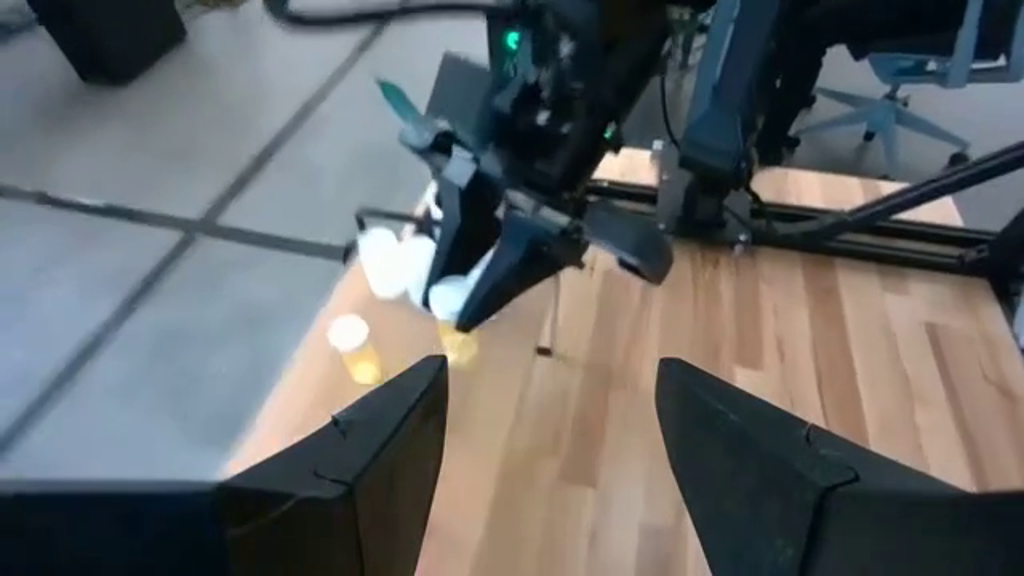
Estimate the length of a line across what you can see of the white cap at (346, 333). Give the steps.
Actual span ≈ 2.8 cm
Endpoints: (334, 346), (362, 318)
Span in pixels = √((362 − 334)² + (346 − 318)²) = 40 px
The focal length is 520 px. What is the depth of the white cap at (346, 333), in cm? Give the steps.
Distance = focal length × actual span / span in pixels = 520 × 2.8 / 40 = 36.4 cm
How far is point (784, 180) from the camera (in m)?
0.783
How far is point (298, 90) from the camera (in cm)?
270.5
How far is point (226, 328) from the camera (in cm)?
171.8
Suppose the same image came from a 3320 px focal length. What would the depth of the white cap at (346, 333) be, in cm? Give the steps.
Distance = focal length × actual span / span in pixels = 3320 × 2.8 / 40 = 232.4 cm
